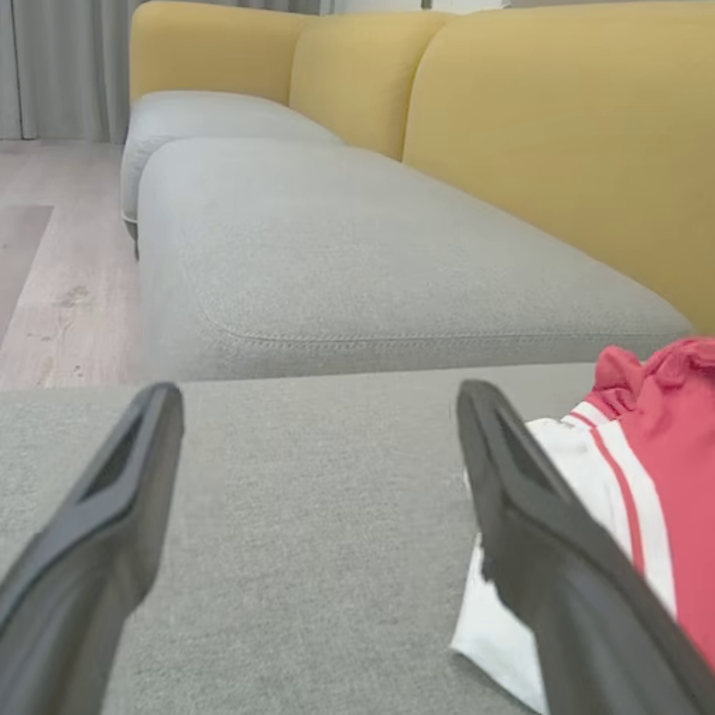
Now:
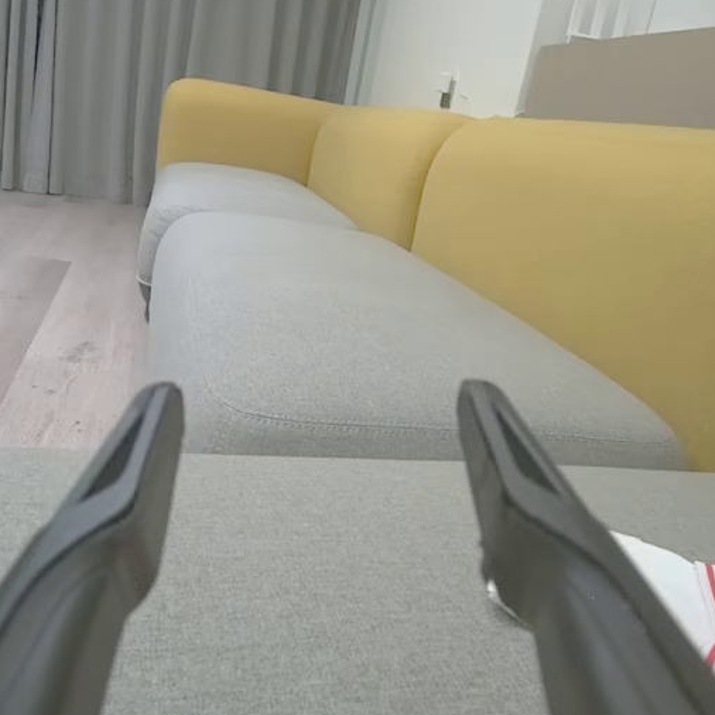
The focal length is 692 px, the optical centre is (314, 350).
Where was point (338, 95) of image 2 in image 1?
[313, 4]
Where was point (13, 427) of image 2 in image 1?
[12, 377]
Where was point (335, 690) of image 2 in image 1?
[369, 612]
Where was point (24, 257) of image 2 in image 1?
[5, 206]
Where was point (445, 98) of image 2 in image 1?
out of view
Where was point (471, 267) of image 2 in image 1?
[466, 173]
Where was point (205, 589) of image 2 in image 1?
[219, 519]
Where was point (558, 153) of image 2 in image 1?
[552, 40]
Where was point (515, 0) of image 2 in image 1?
out of view
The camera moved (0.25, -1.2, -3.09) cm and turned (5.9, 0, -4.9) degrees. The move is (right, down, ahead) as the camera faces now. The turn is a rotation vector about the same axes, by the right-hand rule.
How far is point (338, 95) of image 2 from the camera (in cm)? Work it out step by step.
Match in image 1: (313, 4)
Lens distortion: small
Corrected for the turn = (313, 4) rotated by (-5.9, 0, 4.9) degrees = (338, 90)
Shift in y = 90 - 95 = -5 px, too small to triangulate
Depth by eye: about 365.0 cm
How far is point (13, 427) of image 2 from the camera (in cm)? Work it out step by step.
Match in image 1: (12, 377)
Lens distortion: small
Corrected for the turn = (12, 377) rotated by (-5.9, 0, 4.9) degrees = (5, 423)
Shift in x = 5 - 13 = -8 px, too small to triangulate
Depth by eye: about 119.4 cm
